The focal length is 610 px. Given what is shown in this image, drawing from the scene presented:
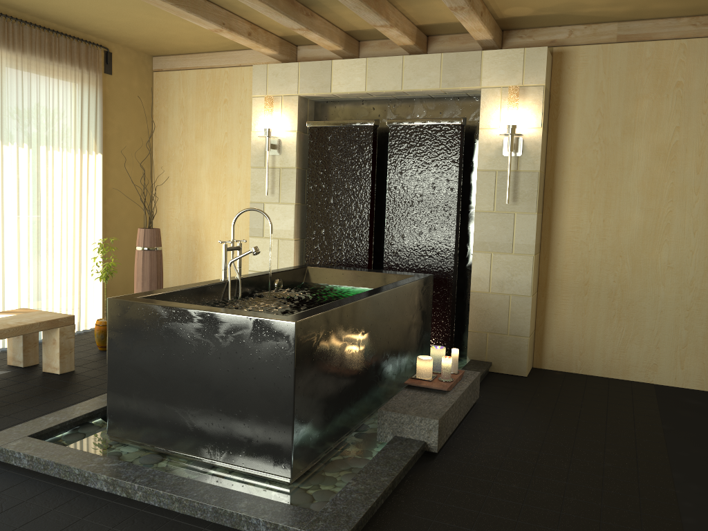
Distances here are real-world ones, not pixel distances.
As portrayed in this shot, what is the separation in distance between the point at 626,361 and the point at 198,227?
4051 mm

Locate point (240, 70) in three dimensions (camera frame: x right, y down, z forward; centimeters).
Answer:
(-107, -176, 580)

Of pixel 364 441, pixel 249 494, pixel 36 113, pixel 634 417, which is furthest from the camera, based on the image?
pixel 36 113

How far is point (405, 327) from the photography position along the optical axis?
4033 millimetres

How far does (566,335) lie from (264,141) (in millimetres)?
2995

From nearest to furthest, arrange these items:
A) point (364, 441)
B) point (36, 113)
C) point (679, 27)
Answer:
point (364, 441) < point (679, 27) < point (36, 113)

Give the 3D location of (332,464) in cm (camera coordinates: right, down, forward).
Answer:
(-10, 100, 294)

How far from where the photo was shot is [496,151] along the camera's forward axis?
15.1 ft

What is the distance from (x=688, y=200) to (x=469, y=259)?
1638 millimetres

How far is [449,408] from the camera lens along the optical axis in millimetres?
3254

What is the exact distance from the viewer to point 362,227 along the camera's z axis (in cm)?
508

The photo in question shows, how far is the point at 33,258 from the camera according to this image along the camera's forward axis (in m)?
5.05

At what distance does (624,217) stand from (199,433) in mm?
3417

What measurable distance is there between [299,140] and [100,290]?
2348mm

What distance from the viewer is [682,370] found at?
4.49 meters

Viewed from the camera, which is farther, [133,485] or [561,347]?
[561,347]

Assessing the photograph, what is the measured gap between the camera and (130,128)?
19.6 ft

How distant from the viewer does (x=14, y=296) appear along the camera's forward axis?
4.91 metres

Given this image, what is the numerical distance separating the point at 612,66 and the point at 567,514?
3.33 m

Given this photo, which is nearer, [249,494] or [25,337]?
[249,494]

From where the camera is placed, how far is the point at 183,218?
20.3ft

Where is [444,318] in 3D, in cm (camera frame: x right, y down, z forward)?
(71, 49, 486)

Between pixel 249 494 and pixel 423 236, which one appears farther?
pixel 423 236
